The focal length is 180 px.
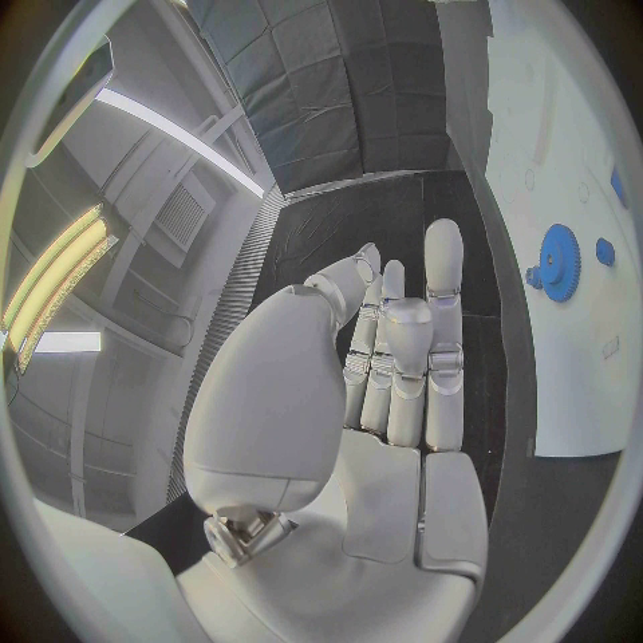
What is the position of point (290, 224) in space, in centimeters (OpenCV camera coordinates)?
(-24.5, -56.0, 121.1)

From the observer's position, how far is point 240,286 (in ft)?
3.95

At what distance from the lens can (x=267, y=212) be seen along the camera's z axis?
4.709ft

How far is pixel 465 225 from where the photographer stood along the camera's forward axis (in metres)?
0.70

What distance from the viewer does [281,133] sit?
0.89 metres

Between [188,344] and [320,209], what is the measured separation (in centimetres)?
130.2

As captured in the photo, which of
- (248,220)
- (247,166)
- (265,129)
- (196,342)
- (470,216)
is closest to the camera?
(470,216)

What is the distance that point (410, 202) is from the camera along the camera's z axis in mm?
861

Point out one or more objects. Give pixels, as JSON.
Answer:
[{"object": "board", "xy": [576, 200]}, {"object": "gear", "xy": [557, 253]}]

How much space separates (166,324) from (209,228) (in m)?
0.91

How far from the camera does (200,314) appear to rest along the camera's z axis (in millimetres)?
1289

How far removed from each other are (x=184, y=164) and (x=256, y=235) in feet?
2.60

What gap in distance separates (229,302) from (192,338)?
435mm

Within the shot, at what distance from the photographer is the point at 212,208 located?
1626mm

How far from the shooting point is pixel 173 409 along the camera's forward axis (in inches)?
42.17

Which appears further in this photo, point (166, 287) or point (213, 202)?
point (213, 202)

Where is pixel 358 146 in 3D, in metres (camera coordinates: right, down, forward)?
(0.208, -0.869, 0.916)

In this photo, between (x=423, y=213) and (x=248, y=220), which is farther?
(x=248, y=220)
